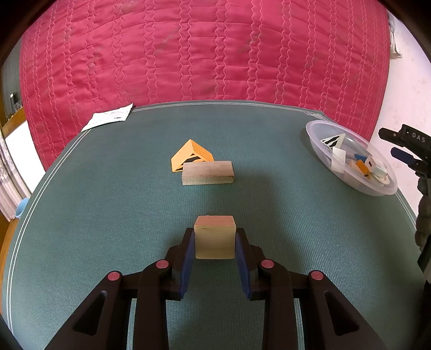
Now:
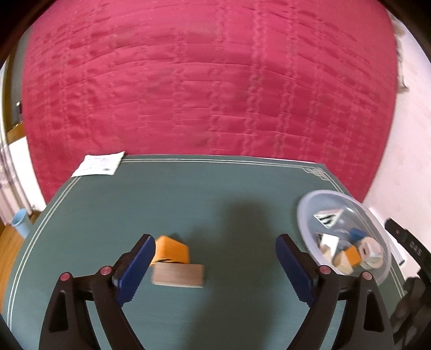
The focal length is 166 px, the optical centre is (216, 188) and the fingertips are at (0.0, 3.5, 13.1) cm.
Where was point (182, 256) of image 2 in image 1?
[209, 157]
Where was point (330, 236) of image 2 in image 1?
[339, 149]
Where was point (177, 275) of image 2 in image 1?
[206, 171]
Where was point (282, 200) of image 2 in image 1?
[290, 129]
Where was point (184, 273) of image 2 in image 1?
[213, 168]
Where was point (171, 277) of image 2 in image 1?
[199, 175]
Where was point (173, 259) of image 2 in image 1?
[201, 158]
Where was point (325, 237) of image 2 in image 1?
[335, 149]
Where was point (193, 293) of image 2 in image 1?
[222, 189]
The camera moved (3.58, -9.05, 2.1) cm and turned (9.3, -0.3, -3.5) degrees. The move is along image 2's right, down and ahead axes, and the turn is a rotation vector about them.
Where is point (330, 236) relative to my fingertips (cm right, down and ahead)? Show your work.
Same point in image 1: (339, 149)
Lens distortion: too large to triangulate
Estimated depth: about 20.4 cm
Right of the camera: about 17.6 cm
Down from the camera: about 7.3 cm
Offset = (right, down, depth) - fingertips = (17.6, 7.3, 20.4) - (0.0, 3.5, 13.1) = (17.6, 3.8, 7.3) cm
Between the fingers? no
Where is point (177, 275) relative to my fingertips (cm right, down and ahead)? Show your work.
Same point in image 1: (206, 171)
Lens distortion: too large to triangulate
Estimated depth: about 16.9 cm
Right of the camera: about -4.5 cm
Down from the camera: about 10.0 cm
Offset = (right, down, depth) - fingertips = (-4.5, 10.0, 16.9) - (0.0, 3.5, 13.1) = (-4.5, 6.5, 3.8) cm
Between the fingers? no
